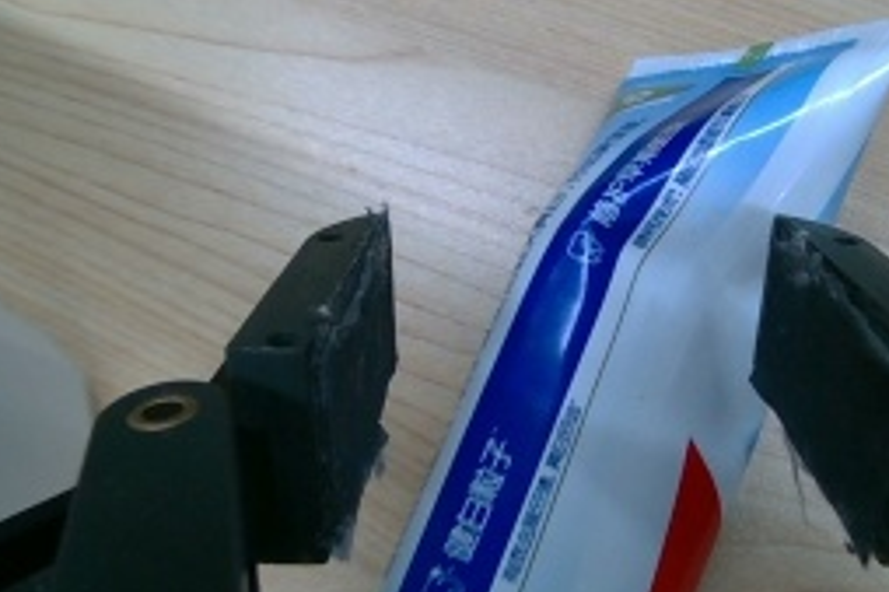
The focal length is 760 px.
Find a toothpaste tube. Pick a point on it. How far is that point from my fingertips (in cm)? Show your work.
Where the fingertips would meet: at (576, 292), depth ≈ 11.2 cm
Toothpaste tube: at (561, 534), depth ≈ 9.6 cm
Forward = object depth - fingertip depth = 9.6 - 11.2 = -1.6 cm
Right of the fingertips ≈ -0.3 cm
Down from the fingertips ≈ 3.0 cm
Straight-line distance = sqrt(forward^2 + right^2 + down^2) = sqrt((-1.6)^2 + (-0.3)^2 + 3.0^2) = 3.4 cm
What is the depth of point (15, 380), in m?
0.136
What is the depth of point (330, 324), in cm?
7.6
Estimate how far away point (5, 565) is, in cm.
6.3
